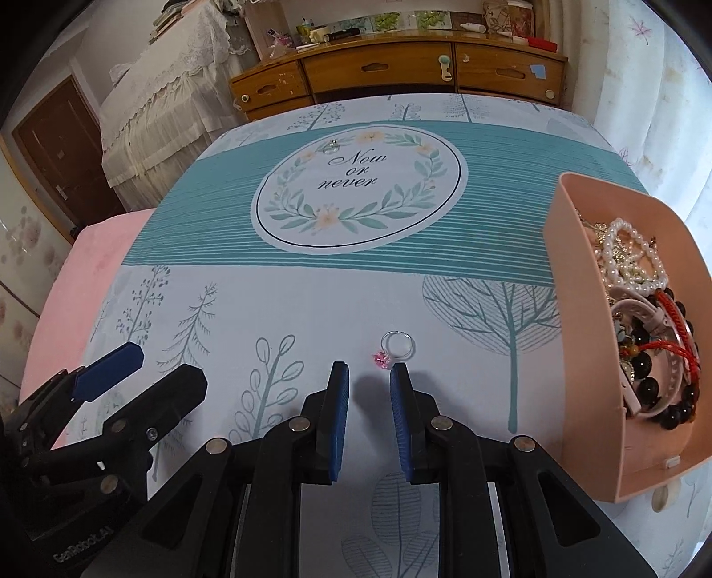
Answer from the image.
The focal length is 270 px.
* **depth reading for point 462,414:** 11.8 centimetres
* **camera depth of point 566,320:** 12.0 centimetres
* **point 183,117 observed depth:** 77.1 centimetres
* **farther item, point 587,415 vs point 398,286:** point 398,286
